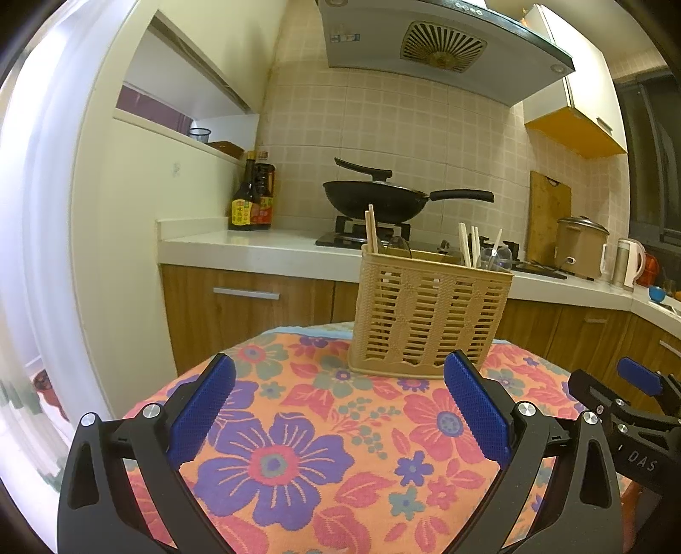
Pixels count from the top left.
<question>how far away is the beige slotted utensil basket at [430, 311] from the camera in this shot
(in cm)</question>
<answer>27.8 cm.</answer>
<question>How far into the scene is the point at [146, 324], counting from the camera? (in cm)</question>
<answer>Maybe 45.0 cm.</answer>
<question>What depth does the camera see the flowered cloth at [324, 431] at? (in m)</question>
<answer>0.208 m.</answer>
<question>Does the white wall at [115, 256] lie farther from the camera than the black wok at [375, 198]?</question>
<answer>no</answer>
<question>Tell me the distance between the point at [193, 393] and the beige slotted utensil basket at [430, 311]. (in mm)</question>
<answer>The distance is about 254 mm.</answer>
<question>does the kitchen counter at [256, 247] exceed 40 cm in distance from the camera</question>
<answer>yes</answer>
